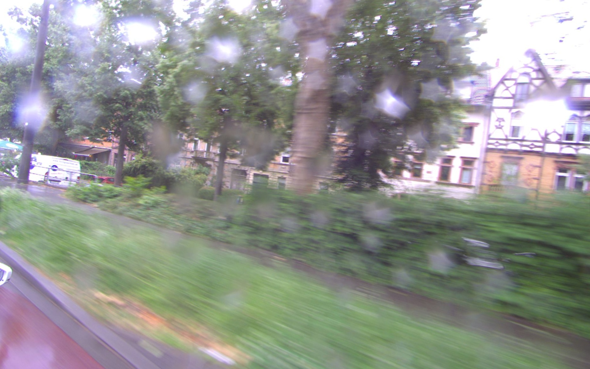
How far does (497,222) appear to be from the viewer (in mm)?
4871

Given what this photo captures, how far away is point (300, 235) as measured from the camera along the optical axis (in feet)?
20.3

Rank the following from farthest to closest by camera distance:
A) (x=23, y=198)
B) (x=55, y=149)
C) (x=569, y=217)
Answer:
(x=55, y=149), (x=23, y=198), (x=569, y=217)

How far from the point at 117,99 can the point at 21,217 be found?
23714mm

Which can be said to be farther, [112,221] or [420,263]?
[112,221]

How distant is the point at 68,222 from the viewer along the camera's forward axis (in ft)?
17.0

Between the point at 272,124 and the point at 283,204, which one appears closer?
the point at 283,204

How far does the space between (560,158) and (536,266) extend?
1015 inches

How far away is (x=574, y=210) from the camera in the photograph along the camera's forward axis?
4.48m

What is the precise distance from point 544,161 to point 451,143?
14.2 metres

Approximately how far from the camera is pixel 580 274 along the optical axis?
14.1ft

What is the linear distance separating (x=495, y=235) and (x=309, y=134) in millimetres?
3824

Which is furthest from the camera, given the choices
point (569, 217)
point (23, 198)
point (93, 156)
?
point (93, 156)

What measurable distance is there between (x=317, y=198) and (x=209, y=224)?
3.08 m

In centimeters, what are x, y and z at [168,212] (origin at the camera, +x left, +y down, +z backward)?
(373, 55, -884)

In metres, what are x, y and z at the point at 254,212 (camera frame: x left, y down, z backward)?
(0.96, 0.45, -7.07)

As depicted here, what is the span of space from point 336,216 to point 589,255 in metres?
3.69

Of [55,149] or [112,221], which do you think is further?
[55,149]

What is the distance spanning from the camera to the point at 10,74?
27672mm

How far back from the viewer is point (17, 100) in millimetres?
25844

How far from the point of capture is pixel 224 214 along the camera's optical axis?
7698 millimetres

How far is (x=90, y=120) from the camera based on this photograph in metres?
23.2

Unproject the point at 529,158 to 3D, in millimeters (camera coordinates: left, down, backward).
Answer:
(-18715, -2617, -24388)
